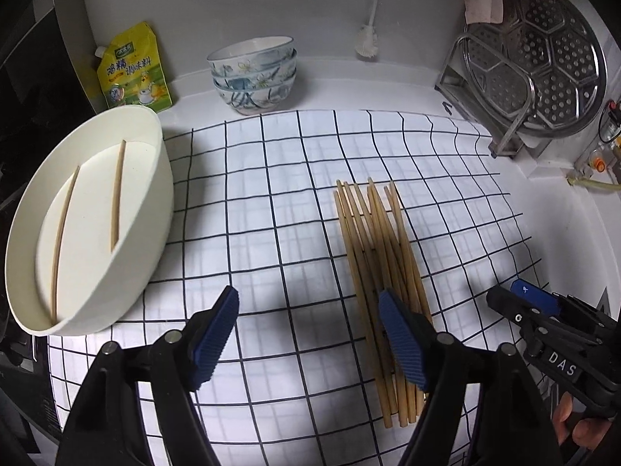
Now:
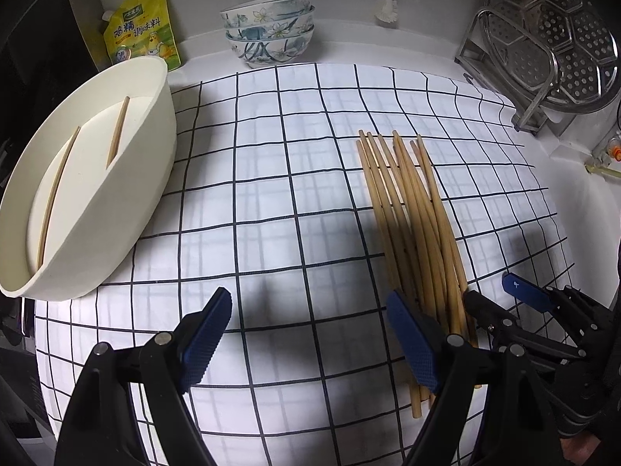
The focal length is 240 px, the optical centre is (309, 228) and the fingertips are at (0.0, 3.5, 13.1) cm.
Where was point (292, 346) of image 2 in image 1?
[282, 371]
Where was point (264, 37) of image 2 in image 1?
[248, 87]
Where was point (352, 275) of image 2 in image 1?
[329, 314]
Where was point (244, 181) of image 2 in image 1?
[236, 233]
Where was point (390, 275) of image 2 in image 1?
[361, 312]
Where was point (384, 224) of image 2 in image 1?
[355, 269]
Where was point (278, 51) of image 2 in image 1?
[262, 99]
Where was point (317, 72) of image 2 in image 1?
[299, 120]
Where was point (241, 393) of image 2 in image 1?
[242, 410]
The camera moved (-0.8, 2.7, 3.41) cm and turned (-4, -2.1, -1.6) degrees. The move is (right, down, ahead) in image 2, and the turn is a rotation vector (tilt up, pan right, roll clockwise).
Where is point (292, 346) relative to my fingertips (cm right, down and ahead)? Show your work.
Match in image 1: (282, 371)
Lens distortion: too large to triangulate
Depth: about 14.2 cm
Right of the camera: about -1.1 cm
Down from the camera: about 7.7 cm
From the fingertips = (right, down, depth) - fingertips = (-1.1, 7.7, 14.2) - (0.0, 3.5, 13.1) = (-1.1, 4.2, 1.1) cm
Between the fingers? no
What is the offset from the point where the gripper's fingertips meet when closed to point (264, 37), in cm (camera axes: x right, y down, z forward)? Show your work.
Match in image 1: (248, 87)
Lens distortion: too large to triangulate
Depth: about 20.4 cm
Right of the camera: about -5.2 cm
Down from the camera: about -21.6 cm
From the fingertips = (right, down, depth) - fingertips = (-5.2, -21.6, 20.4) - (0.0, 3.5, 13.1) = (-5.2, -25.1, 7.3) cm
Between the fingers? no
